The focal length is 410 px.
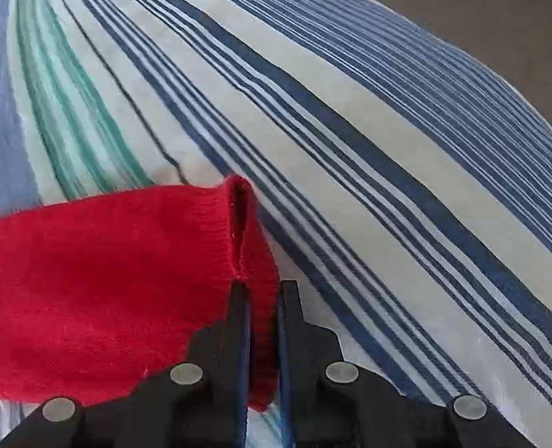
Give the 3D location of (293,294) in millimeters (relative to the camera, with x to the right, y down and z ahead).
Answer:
(4, 18, 105)

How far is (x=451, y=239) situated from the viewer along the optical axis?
0.12 metres

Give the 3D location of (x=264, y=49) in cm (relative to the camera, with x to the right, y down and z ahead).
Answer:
(-0.5, -8.4, 18.6)

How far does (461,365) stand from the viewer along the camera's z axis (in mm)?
110

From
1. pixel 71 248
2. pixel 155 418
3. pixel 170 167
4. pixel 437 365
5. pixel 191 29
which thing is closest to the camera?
pixel 155 418

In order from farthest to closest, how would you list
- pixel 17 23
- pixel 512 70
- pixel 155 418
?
pixel 512 70 > pixel 17 23 > pixel 155 418

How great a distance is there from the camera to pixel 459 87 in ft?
0.47

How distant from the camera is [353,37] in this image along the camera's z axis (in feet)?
0.56

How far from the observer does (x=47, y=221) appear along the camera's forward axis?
0.468 ft

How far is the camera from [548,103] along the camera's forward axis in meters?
0.58

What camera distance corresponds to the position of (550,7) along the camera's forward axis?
2.050 feet

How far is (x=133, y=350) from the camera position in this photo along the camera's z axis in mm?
121

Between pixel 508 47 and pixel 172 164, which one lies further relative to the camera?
pixel 508 47

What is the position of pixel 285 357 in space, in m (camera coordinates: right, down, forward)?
(0.002, 0.029, 0.085)

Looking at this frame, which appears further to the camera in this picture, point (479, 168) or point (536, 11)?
point (536, 11)

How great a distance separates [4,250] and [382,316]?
0.15 metres

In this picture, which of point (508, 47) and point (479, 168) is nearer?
point (479, 168)

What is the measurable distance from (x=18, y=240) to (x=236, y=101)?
0.11m

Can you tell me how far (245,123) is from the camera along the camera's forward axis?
171 millimetres

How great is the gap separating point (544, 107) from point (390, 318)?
673 mm

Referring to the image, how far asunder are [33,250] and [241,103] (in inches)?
4.26

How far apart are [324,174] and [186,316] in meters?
0.07
